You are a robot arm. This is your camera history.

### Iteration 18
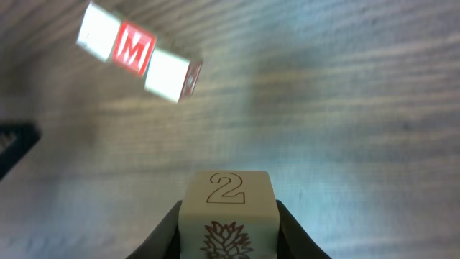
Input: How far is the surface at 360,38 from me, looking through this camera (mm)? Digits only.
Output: 166
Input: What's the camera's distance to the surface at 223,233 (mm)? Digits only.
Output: 72
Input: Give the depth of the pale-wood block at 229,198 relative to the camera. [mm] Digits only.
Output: 78
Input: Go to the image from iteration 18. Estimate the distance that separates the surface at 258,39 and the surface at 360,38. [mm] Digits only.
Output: 73

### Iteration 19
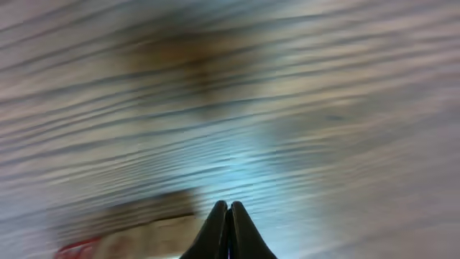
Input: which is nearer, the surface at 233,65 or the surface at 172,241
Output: surface at 233,65
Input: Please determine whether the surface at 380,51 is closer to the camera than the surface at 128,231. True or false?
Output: True
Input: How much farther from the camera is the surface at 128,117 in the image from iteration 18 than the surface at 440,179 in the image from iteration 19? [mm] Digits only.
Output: 74
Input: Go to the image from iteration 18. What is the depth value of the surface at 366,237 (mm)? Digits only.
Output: 209
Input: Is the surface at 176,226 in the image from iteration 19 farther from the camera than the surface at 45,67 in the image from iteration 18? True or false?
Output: False
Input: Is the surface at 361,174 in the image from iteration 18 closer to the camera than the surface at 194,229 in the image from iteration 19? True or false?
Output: False
